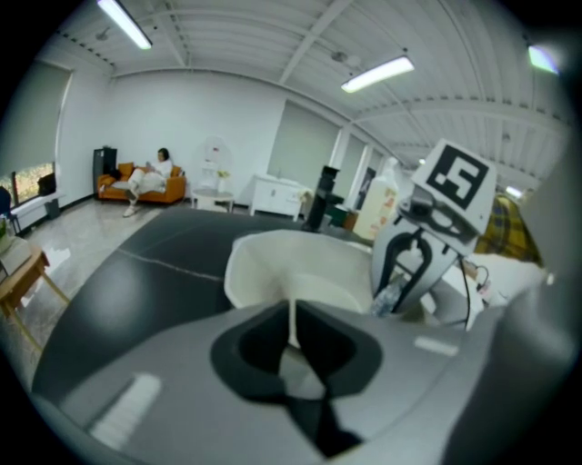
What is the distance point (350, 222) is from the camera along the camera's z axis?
3.02 metres

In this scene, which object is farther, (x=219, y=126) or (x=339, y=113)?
(x=339, y=113)

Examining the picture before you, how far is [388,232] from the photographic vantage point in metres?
0.15

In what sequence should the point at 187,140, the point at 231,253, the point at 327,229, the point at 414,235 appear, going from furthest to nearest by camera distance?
1. the point at 187,140
2. the point at 327,229
3. the point at 231,253
4. the point at 414,235

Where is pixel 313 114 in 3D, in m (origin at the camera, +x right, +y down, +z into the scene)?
(0.447, -2.559, 2.414)

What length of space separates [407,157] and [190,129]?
5.54 metres

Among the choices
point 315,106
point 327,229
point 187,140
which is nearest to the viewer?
point 327,229

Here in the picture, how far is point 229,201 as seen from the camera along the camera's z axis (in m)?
1.86

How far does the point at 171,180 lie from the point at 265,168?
1714 millimetres

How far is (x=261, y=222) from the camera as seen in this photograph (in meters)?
0.36

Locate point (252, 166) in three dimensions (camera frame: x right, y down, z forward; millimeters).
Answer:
(-781, -1277, 2445)

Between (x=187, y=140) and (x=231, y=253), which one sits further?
(x=187, y=140)

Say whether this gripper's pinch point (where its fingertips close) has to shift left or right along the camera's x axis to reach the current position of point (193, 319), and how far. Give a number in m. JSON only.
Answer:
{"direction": "left", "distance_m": 0.099}

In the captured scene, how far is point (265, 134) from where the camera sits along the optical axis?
2.27m

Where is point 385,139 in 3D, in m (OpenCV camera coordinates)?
(2.612, -2.635, 2.985)

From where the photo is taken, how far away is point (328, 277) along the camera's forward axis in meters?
0.30

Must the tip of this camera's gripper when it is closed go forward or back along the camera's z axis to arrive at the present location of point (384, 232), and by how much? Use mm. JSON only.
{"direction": "forward", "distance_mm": 47}

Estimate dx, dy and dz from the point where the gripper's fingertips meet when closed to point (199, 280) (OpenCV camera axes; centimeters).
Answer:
(-11.7, 0.3, 2.8)

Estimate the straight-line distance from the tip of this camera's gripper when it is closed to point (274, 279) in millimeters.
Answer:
161

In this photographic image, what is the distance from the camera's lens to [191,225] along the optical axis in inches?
9.43

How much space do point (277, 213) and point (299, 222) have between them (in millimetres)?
2335

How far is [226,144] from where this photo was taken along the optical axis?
6.891 feet

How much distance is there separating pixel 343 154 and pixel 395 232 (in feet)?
12.02

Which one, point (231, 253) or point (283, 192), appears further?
point (283, 192)

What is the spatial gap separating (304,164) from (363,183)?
1.97m

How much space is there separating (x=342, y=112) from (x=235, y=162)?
2.58 m

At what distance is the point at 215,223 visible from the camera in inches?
10.88
